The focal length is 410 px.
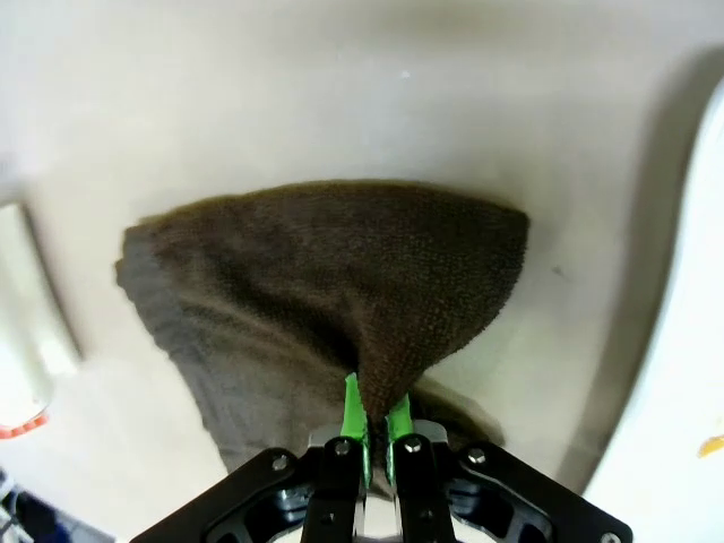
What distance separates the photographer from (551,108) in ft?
0.366

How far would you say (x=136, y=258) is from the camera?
0.153m

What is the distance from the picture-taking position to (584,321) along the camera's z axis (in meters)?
0.140

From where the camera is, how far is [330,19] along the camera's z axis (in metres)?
0.112

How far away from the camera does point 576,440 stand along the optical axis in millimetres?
167

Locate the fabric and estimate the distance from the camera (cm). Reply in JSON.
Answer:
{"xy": [328, 273], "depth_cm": 13.5}

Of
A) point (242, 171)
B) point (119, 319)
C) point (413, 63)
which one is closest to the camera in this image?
point (413, 63)

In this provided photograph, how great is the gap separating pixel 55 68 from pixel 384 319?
7.16 inches

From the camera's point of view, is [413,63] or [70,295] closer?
[413,63]

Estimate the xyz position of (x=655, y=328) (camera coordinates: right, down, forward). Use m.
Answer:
(0.116, 0.020, 0.134)

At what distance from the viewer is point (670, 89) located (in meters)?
0.098

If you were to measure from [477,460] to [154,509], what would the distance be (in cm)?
33.9

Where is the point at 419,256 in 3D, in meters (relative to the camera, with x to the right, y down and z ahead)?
(0.018, -0.007, 0.126)

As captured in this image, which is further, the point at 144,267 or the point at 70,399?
the point at 70,399

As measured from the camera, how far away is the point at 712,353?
132 millimetres

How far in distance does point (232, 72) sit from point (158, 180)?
5.4cm

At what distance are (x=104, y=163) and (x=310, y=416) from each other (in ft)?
0.462

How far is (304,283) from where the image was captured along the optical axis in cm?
13.8
